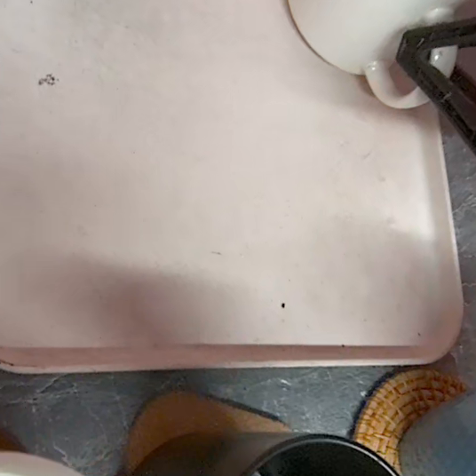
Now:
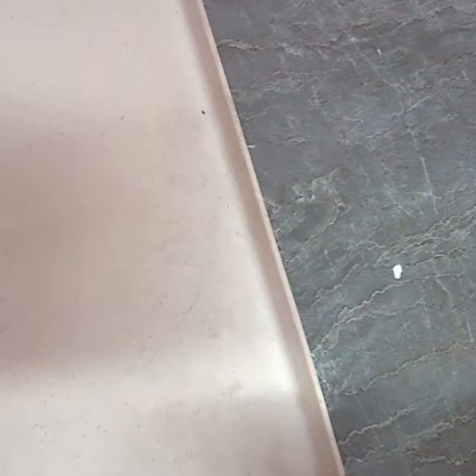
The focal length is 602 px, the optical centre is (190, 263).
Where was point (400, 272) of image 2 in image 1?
out of view
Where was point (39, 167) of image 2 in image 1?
[278, 16]
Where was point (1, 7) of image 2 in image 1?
out of view
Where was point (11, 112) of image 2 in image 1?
out of view
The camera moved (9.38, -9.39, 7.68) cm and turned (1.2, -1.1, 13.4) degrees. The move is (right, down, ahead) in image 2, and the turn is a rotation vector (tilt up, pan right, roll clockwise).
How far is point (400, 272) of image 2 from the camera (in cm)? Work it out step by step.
Match in image 1: out of view, so can't triangulate
Estimated depth ~ 31.3 cm
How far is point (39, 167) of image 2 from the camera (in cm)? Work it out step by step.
Match in image 1: (278, 16)
Lens distortion: small, but non-square pixels can throw off triangulation
Estimated depth ~ 27.0 cm
